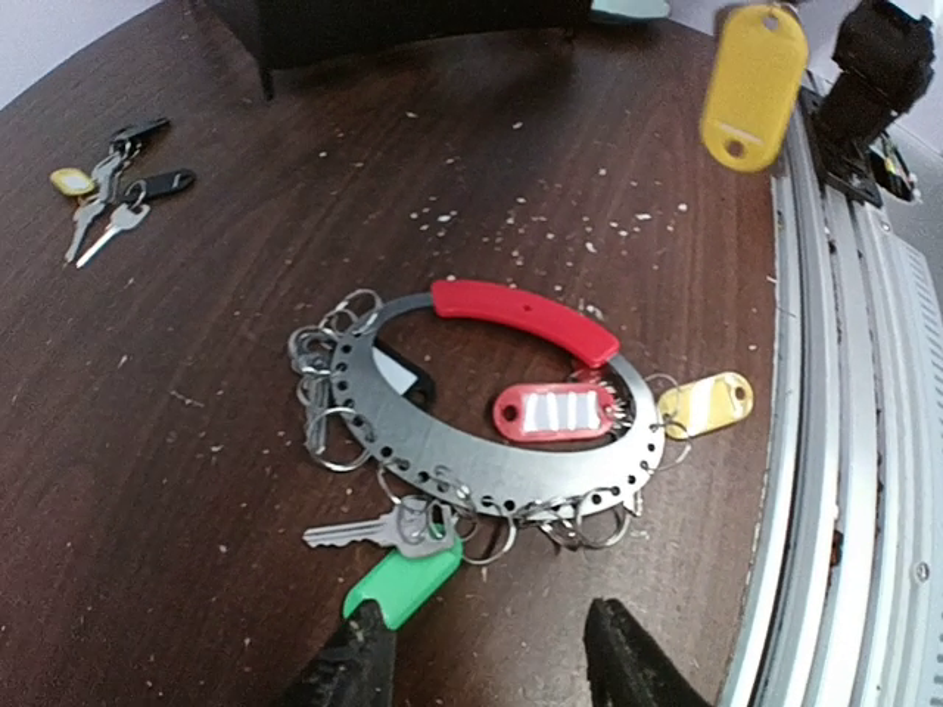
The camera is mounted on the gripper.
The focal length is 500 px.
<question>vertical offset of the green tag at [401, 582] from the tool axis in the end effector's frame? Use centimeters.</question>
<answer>It's 4.2cm down in the gripper's frame.</answer>
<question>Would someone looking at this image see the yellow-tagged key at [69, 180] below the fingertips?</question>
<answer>No.</answer>
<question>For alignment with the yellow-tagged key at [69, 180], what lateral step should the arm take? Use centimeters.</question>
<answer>Maybe 27.5cm to the left.</answer>
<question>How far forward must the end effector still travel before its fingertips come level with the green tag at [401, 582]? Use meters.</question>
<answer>0.046m forward.</answer>
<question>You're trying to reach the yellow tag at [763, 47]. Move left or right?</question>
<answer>The answer is right.</answer>
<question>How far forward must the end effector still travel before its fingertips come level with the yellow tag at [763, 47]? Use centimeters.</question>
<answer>5.4cm more.</answer>
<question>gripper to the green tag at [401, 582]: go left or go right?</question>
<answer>Pretty sure it's left.</answer>
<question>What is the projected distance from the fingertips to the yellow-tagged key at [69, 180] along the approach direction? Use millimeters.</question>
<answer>Still 191mm.</answer>
